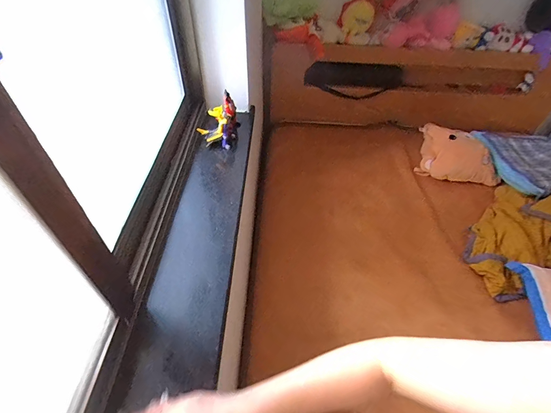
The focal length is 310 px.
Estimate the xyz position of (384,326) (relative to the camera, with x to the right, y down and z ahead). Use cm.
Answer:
(34.7, 38.4, 99.5)

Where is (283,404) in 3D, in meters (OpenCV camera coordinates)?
(0.011, 0.275, 0.432)

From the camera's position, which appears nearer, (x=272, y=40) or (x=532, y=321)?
(x=532, y=321)

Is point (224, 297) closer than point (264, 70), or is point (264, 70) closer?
point (224, 297)

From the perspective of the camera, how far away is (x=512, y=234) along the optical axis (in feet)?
3.919

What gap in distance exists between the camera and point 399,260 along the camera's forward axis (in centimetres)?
117.2

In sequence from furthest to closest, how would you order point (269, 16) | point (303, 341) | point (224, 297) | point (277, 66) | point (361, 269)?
point (277, 66) > point (269, 16) > point (361, 269) > point (303, 341) > point (224, 297)

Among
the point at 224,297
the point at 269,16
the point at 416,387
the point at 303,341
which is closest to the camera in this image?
the point at 416,387

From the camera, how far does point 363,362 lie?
1.375 feet

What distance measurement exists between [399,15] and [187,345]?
1673mm

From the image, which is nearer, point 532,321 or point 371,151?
point 532,321

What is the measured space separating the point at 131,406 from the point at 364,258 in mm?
874

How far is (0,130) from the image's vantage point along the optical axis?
0.913ft

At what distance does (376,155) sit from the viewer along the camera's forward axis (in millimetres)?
1498

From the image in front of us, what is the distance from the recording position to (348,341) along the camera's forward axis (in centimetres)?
96.4

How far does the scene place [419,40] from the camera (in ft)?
4.528

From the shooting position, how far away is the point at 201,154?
91.9 cm

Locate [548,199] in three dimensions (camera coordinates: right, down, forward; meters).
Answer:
(1.103, -0.026, 1.263)

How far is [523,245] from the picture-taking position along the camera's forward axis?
3.818 feet

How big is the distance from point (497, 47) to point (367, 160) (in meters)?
0.925

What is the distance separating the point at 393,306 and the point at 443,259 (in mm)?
293

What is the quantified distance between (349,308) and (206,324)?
1.911 feet

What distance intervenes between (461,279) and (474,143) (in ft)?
2.238
